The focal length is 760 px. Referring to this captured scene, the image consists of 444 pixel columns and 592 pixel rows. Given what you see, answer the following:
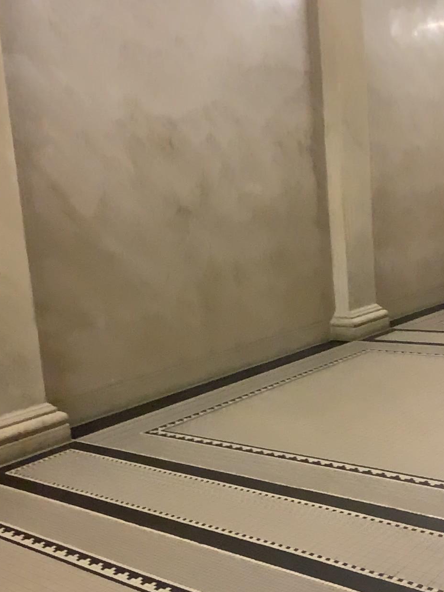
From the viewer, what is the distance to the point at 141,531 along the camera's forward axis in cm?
345

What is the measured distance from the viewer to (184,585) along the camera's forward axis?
2.89 m

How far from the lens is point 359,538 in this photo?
125 inches

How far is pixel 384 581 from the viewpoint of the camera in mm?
2771

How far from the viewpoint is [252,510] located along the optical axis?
141 inches

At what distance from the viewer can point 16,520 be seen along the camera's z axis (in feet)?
12.1

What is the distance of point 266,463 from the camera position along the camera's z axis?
4.21 m

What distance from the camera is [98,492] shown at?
3987 millimetres
